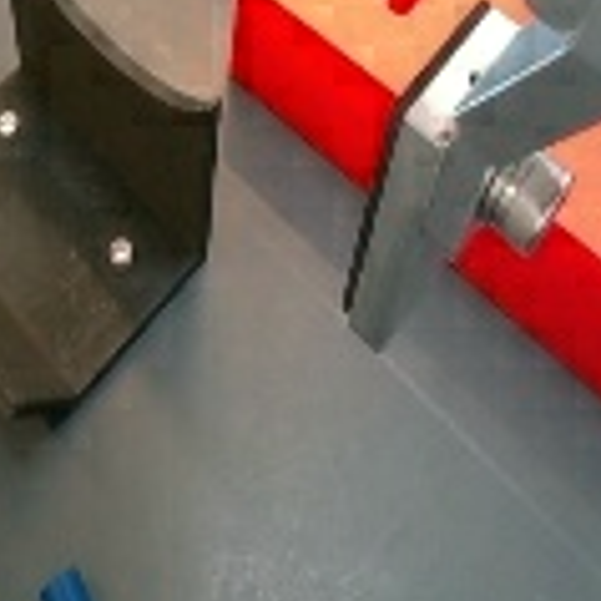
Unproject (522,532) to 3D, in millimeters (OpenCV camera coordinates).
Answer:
(81, 65, 317)

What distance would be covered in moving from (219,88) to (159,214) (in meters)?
0.072

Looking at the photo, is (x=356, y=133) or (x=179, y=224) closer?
(x=179, y=224)

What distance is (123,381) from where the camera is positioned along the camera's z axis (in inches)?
12.32

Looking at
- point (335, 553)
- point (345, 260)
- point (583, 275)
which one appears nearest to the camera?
point (335, 553)

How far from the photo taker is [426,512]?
31.3cm

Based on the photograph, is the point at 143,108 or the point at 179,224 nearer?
the point at 143,108

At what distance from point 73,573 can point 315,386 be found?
4.44 inches

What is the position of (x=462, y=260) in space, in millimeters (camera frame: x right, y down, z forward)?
(68, -14, 357)

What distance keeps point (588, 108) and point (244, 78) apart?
300 millimetres

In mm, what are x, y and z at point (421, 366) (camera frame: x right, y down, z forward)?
(48, 20, 339)

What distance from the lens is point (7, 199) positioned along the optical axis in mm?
330

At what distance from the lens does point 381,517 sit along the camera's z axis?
309 mm

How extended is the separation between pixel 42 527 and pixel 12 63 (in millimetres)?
182

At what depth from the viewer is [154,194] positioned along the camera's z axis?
333 mm

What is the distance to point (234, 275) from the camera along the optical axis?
0.343 meters

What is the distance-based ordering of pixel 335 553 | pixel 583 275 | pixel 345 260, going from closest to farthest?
pixel 335 553, pixel 583 275, pixel 345 260

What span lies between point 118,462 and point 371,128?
15.1 centimetres

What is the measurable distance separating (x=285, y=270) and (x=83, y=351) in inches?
3.64

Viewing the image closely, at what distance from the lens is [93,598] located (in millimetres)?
277

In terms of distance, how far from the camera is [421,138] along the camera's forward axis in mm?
109

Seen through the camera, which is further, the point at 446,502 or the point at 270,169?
the point at 270,169

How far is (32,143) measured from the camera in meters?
0.344
